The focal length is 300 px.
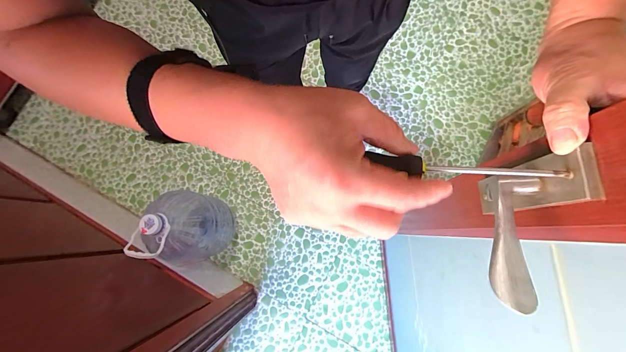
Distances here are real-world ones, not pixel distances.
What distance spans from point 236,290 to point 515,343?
2.879 feet

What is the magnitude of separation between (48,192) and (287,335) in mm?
923

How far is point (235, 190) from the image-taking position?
1.259 meters

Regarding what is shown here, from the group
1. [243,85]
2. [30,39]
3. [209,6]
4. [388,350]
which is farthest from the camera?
[388,350]

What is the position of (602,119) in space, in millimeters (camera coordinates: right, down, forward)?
(194, -38, 200)

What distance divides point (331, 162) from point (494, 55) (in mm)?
1400

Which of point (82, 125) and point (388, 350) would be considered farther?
point (82, 125)

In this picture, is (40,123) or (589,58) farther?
(40,123)

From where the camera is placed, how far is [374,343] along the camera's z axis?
43.69 inches

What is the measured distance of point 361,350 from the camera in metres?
1.106

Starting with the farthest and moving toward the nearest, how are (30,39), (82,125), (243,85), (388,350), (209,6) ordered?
(82,125)
(388,350)
(209,6)
(30,39)
(243,85)

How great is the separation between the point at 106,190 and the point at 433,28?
59.91 inches

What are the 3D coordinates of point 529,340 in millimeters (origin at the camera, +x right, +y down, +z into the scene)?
(220, 167, 303)

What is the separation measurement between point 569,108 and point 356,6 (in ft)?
1.165

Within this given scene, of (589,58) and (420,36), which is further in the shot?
(420,36)

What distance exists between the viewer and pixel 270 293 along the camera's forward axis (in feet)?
3.782

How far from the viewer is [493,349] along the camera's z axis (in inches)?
14.82

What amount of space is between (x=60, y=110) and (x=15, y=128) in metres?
0.181

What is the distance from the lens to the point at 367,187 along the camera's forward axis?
18.8 cm

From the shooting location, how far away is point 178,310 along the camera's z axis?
3.893 feet

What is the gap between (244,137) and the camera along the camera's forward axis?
0.220 metres

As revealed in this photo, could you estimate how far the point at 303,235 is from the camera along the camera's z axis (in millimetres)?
1222

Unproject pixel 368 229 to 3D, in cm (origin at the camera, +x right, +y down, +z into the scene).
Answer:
(4.0, 3.8, 21.1)
